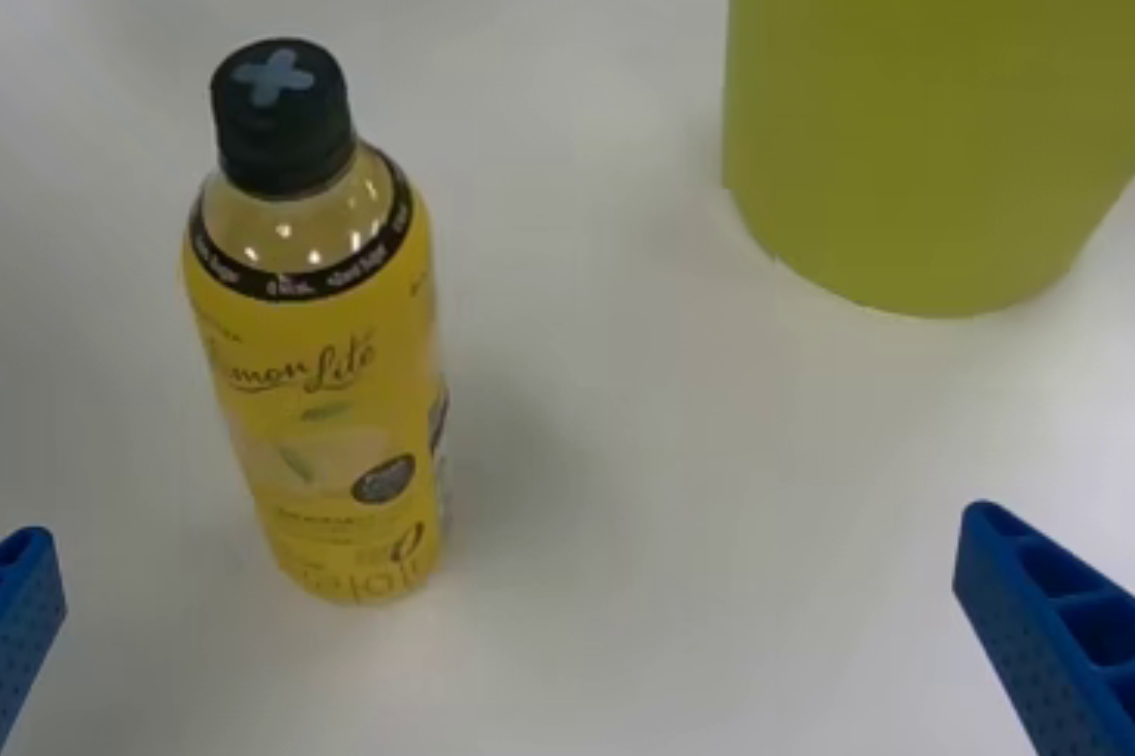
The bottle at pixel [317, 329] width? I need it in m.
About 0.060 m.
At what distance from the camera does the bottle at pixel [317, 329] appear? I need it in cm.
About 29.0 cm.
